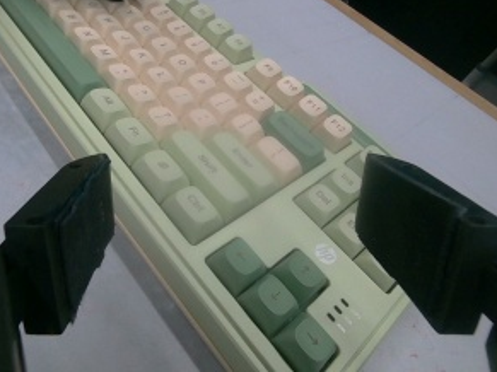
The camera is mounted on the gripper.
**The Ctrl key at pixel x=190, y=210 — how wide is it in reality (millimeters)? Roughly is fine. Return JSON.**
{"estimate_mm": 17}

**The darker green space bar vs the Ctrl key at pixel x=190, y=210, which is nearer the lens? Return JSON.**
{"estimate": "Ctrl key"}

